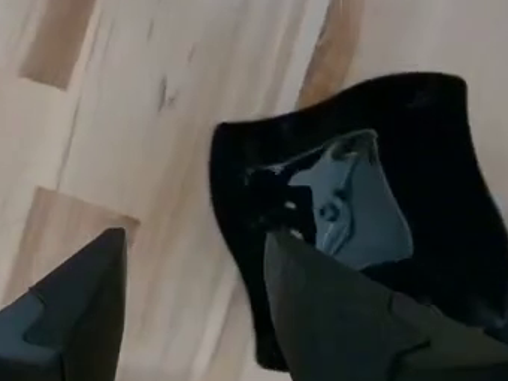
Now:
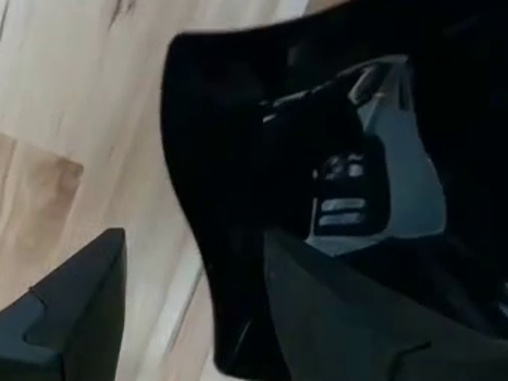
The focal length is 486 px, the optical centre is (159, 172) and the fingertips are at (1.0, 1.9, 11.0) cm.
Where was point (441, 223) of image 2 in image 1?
[409, 249]
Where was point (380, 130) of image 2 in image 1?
[359, 183]
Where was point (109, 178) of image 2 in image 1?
[160, 230]
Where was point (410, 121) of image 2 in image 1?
[379, 176]
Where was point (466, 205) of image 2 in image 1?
[424, 235]
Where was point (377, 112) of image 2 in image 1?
[353, 170]
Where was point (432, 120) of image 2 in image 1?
[394, 174]
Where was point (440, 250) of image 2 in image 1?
[409, 272]
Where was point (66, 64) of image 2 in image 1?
[124, 145]
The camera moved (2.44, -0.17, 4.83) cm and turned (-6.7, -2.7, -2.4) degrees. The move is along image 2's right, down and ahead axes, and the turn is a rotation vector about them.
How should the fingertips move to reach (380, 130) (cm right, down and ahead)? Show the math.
Match in image 1: (359, 183)
Lens distortion: small
Corrected for the turn = (359, 183) rotated by (6.7, 2.7, 2.4) degrees = (388, 135)
Shift in x = 388 − 380 = 8 px, too small to triangulate
Depth by eye ≈ 13.4 cm
Right of the camera = (x − centre x) × depth / focal length = (380 − 159) × 13.4 / 486 = 6.1 cm
Down from the camera = (y − centre y) × depth / focal length = (130 − 172) × 13.4 / 486 = -1.2 cm
Offset = (right, down, depth) − fingertips = (6.1, -1.2, 13.4) − (1.0, 1.9, 11.0) = (5.1, -3.1, 2.4) cm
Between the fingers? no
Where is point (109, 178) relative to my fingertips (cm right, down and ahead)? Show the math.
Match in image 1: (160, 230)
Lens distortion: small
Corrected for the turn = (160, 230) rotated by (6.7, 2.7, 2.4) degrees = (182, 173)
Shift in x = 182 − 109 = 73 px
Pixels from centre = 182 − 159 = 23 px
Depth = (focal length × move right − pixels from centre × move ahead) / shift = (486 × 2.44 − 23 × 4.83) / 73 = (1185.84 − 111.09) / 73 = 1074.75 / 73 = 14.7 cm
Right of the camera = (x − centre x) × depth / focal length = (109 − 159) × 14.7 / 486 = -1.5 cm
Down from the camera = (y − centre y) × depth / focal length = (178 − 172) × 14.7 / 486 = 0.2 cm
Offset = (right, down, depth) − fingertips = (-1.5, 0.2, 14.7) − (1.0, 1.9, 11.0) = (-2.5, -1.7, 3.7) cm
Between the fingers? no
